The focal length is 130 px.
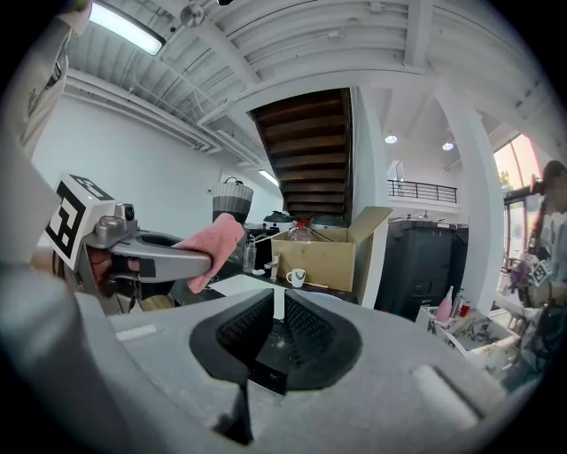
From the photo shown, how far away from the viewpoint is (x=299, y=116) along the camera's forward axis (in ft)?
4.864

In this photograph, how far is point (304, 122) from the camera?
4.997ft

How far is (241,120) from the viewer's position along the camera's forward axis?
5.184 ft

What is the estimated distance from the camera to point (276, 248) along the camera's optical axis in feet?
2.877

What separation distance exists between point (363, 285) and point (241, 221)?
4.015 feet

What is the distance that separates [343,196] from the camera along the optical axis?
230.4 cm

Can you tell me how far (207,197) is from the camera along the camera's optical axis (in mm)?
2565

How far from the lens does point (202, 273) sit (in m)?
0.126

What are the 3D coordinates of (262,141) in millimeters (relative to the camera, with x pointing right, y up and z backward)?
(-277, 1276, -1847)

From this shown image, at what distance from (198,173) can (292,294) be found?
9.683 feet

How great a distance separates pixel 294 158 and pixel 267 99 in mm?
982

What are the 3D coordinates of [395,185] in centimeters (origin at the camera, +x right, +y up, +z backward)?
(489.2, 168.0, -459.5)

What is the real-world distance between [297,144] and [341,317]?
2.159 m

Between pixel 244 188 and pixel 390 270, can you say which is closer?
pixel 390 270

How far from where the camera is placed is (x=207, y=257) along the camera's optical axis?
132 millimetres

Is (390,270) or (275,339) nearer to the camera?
(275,339)

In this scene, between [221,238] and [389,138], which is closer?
[221,238]

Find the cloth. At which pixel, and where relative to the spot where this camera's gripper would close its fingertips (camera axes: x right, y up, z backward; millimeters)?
[213, 244], offset (-67, 32, -32)
